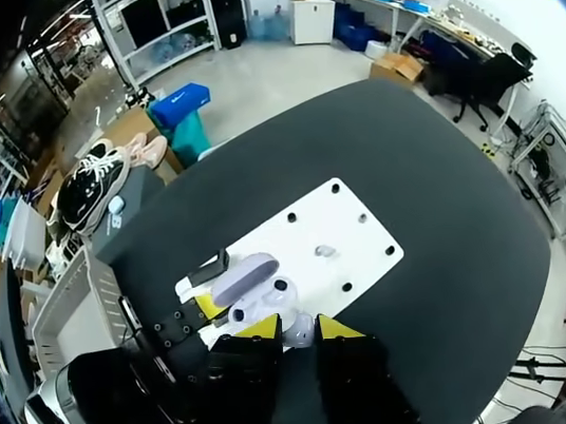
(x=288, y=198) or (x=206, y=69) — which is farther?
(x=206, y=69)

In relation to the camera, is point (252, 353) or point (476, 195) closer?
point (252, 353)

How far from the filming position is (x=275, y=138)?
39.8 cm

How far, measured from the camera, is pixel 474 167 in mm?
344

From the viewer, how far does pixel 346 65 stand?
6.044 feet

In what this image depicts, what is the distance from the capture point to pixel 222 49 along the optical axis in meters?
2.33

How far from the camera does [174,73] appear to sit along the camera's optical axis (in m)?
2.17

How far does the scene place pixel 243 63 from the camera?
2010mm

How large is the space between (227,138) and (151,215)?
4.020 ft

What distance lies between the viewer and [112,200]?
1.688ft

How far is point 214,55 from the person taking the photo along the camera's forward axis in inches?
88.69

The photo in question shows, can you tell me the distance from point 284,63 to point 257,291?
2376mm

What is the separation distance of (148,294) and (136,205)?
33.9 cm

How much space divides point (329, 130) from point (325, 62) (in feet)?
6.73

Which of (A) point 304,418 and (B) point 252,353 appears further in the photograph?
(A) point 304,418

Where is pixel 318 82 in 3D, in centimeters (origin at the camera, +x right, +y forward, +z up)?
(28.6, 170.3, 114.3)

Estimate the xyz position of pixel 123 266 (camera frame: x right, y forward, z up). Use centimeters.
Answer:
(-29.1, 31.8, -8.9)

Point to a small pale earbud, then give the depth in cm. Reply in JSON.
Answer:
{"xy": [297, 335], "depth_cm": 10.1}
